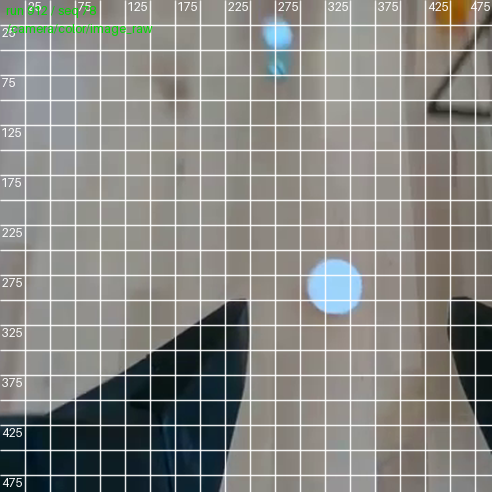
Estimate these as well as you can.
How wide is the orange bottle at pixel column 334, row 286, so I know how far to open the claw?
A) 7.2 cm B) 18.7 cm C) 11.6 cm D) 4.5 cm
D
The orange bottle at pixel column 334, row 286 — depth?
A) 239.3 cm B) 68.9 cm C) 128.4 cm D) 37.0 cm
D
